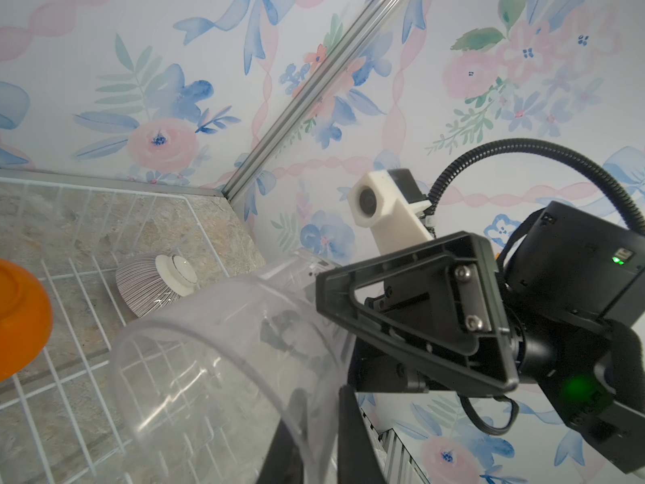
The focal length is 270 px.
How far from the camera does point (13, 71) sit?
0.31 m

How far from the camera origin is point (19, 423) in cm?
23.6

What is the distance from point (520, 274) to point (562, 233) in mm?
32

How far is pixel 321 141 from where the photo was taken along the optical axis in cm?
68.2

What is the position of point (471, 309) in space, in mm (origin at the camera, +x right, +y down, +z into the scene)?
(64, 27, 117)

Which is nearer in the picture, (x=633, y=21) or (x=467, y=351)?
(x=467, y=351)

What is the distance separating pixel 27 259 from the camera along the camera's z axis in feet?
1.03

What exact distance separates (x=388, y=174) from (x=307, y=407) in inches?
6.16

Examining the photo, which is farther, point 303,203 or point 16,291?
point 303,203

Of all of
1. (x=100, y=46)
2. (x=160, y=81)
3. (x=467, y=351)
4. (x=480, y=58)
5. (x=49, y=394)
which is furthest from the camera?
(x=480, y=58)

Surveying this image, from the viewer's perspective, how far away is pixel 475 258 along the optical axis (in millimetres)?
121

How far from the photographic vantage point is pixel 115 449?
272 mm

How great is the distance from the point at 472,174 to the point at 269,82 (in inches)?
18.00

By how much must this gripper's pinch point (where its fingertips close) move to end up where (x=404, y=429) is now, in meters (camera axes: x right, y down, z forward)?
(0.203, 0.379, 0.568)

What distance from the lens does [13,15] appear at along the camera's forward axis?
0.917 ft

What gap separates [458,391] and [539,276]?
0.353ft

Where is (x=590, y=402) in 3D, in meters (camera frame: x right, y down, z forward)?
(0.165, 0.092, 0.167)

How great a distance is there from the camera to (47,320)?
253 millimetres

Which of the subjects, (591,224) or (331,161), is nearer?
(591,224)

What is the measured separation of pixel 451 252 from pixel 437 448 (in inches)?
28.10

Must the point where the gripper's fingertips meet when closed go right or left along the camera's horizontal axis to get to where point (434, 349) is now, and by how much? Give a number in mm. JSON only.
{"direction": "right", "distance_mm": 50}

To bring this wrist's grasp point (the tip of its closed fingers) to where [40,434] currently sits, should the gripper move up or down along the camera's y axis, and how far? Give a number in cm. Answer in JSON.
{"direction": "down", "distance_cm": 11.5}

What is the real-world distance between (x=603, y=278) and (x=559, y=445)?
24.08 inches

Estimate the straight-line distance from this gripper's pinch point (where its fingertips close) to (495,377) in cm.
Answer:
7.1

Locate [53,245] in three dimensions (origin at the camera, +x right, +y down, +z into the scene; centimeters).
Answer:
(-35.2, 0.4, 34.5)

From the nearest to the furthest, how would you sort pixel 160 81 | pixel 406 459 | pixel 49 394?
pixel 49 394 < pixel 160 81 < pixel 406 459

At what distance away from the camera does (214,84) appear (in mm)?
496
